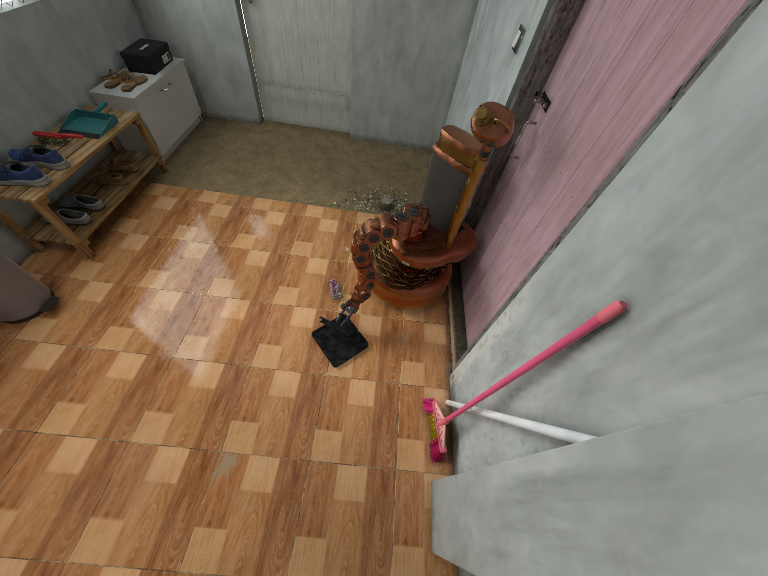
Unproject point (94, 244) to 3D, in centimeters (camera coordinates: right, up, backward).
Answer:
(-185.4, 27.9, -193.7)

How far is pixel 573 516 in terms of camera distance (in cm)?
51.0

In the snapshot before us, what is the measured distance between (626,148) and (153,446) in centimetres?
205.2

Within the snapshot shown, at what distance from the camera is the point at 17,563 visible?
1095 millimetres

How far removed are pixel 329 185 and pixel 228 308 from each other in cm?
133.2

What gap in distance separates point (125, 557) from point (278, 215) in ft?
6.355

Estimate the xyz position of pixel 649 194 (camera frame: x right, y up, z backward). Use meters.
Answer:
(0.501, 0.176, -0.570)

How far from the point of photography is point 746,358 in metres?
0.395

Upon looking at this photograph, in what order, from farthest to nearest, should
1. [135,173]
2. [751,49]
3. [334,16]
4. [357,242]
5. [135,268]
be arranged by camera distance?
[334,16] > [135,173] > [135,268] > [357,242] > [751,49]

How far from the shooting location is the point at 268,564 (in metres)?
1.167

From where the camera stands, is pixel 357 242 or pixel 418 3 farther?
pixel 418 3

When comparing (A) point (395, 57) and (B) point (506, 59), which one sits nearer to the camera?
(B) point (506, 59)

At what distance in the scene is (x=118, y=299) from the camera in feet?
5.693

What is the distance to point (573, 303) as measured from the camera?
0.742m

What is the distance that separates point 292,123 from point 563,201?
2.842 metres

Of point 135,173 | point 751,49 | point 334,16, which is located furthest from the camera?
point 334,16

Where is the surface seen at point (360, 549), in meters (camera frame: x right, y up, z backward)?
(-0.095, -1.057, -1.222)

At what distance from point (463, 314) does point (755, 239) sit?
155.7 cm

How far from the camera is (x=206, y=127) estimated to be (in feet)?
9.342

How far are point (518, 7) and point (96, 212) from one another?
2607mm

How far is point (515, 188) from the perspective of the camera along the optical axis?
142.3cm

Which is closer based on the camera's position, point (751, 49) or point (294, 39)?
point (751, 49)

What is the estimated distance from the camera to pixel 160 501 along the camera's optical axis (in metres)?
1.239
